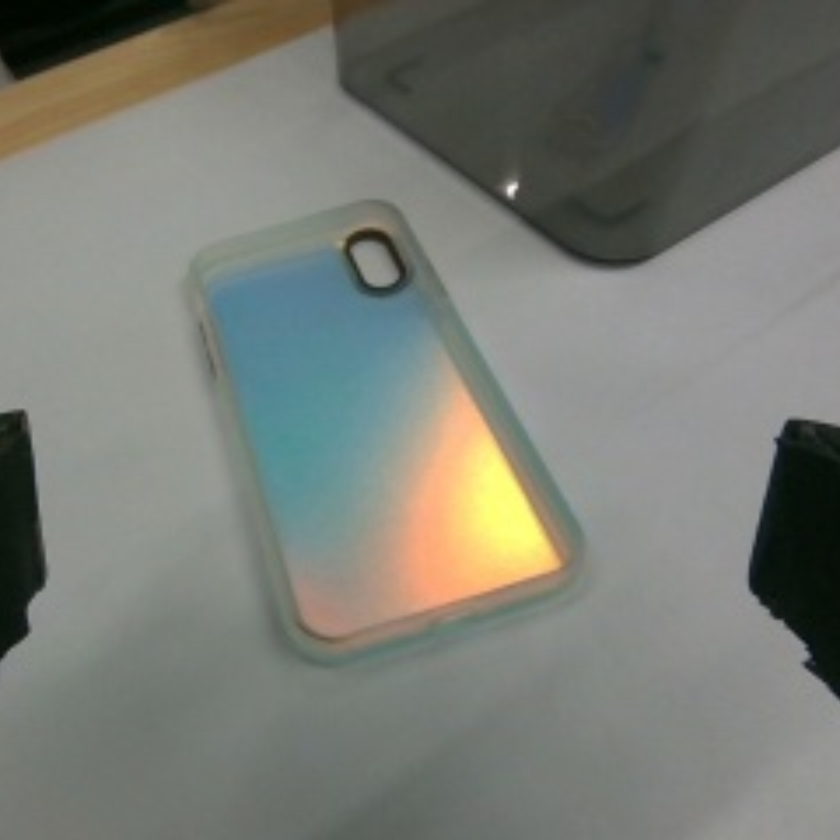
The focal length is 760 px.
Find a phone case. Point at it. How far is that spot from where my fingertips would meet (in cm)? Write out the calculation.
Where the fingertips would meet: pixel (390, 471), depth ~ 11.4 cm
Phone case: pixel (421, 530), depth ~ 19.7 cm
Forward = object depth - fingertip depth = 19.7 - 11.4 = 8.3 cm
Right of the fingertips ~ 1.5 cm
Down from the fingertips ~ 2.1 cm
Total distance = sqrt(forward**2 + right**2 + down**2) = sqrt(8.3**2 + 1.5**2 + 2.1**2) = 8.7 cm
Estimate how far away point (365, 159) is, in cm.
29.1
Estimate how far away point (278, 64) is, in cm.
33.8
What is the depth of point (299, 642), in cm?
18.2
